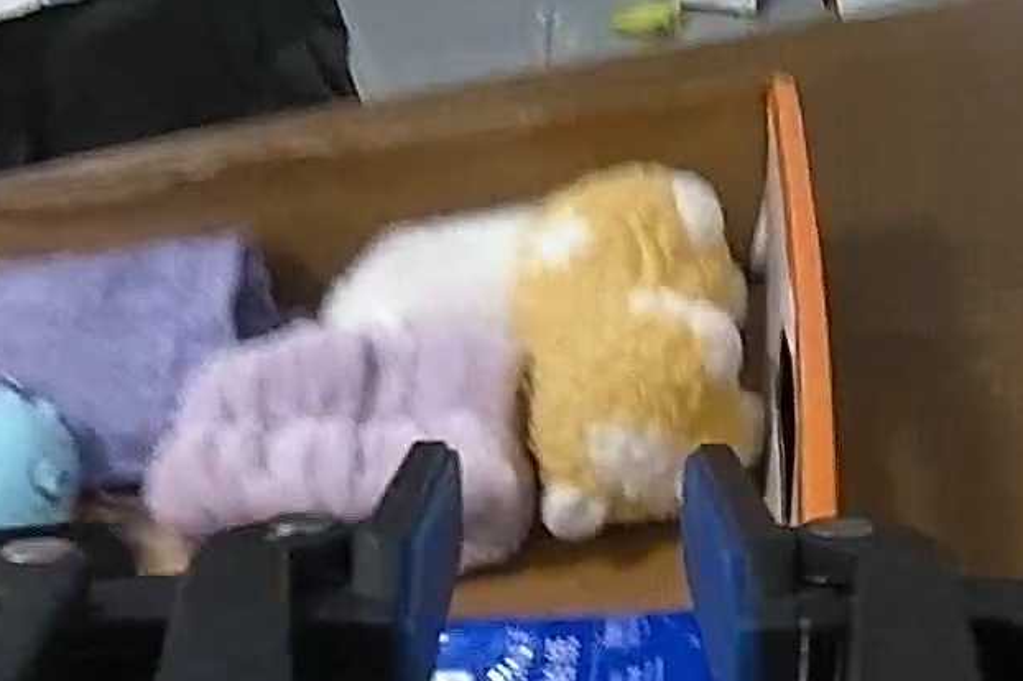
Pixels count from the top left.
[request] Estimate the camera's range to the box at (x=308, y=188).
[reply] It's 37.4cm away.
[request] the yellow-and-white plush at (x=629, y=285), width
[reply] Looks like 5.3cm.
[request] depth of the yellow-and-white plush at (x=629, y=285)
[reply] Somewhere near 30.3cm.
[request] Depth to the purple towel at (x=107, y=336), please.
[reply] 36.6cm from the camera.
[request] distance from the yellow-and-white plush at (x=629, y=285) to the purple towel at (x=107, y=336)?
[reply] ~17.5cm
